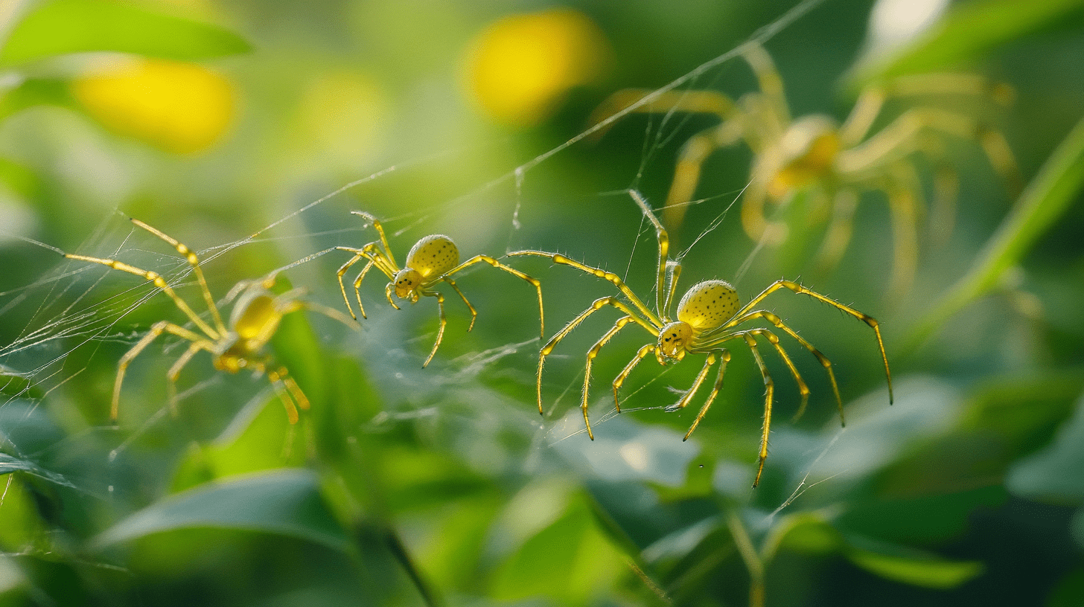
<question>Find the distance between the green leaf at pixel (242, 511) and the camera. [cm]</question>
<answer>8.1 cm.</answer>
